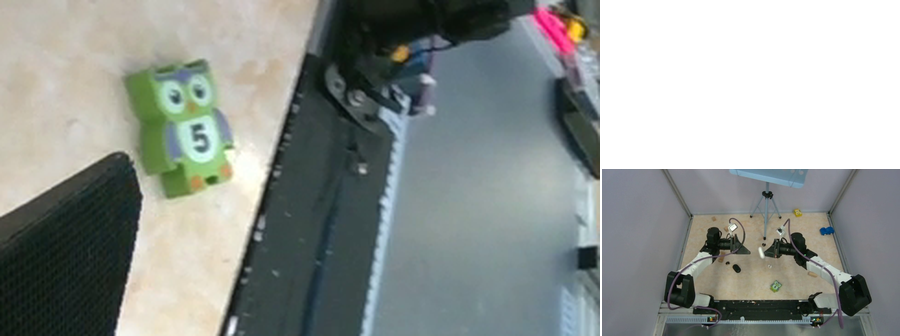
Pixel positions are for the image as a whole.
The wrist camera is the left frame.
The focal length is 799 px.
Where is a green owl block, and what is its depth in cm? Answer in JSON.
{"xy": [181, 127], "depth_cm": 42.2}
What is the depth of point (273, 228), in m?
0.493
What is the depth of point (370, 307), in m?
0.559
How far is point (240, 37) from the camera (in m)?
0.515
